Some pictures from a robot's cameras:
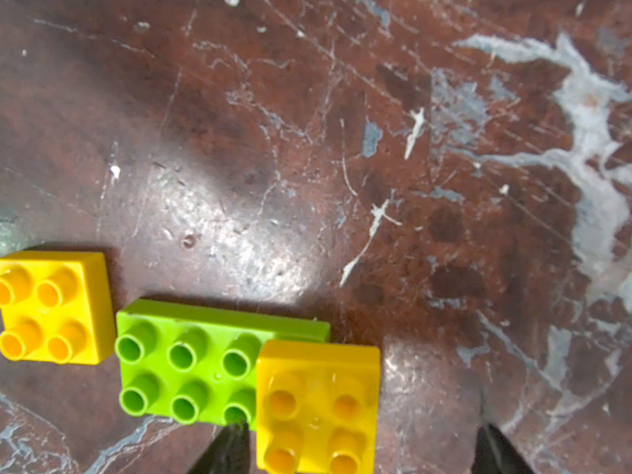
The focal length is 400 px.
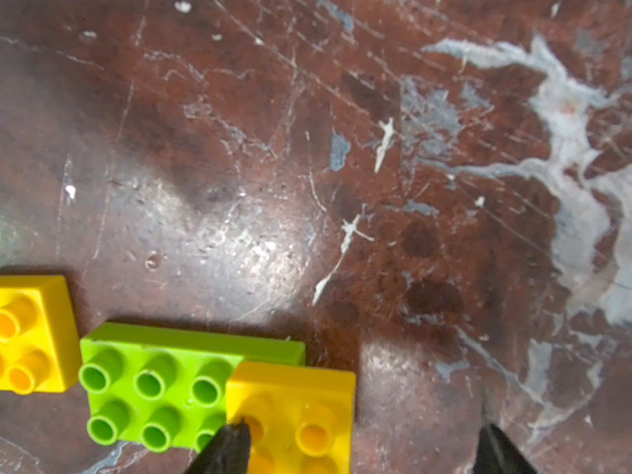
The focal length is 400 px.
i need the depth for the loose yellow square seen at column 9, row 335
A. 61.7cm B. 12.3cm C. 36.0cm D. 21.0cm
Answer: B
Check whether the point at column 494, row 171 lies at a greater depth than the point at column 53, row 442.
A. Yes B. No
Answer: B
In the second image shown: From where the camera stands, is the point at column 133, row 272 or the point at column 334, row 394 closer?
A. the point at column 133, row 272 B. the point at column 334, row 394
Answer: B
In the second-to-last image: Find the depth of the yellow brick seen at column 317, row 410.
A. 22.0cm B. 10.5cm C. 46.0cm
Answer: B
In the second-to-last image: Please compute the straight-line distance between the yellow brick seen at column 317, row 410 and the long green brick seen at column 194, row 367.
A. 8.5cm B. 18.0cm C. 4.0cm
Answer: C
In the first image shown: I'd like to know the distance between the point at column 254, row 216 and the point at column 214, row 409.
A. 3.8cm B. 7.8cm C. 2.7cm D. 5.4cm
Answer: D
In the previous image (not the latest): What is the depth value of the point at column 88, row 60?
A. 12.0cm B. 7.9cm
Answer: A
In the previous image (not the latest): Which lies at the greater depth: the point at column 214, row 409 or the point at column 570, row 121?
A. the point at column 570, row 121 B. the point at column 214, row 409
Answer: B
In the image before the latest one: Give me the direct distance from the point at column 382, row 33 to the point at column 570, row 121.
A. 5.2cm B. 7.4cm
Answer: A
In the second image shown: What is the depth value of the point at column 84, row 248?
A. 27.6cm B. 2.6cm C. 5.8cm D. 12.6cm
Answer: D
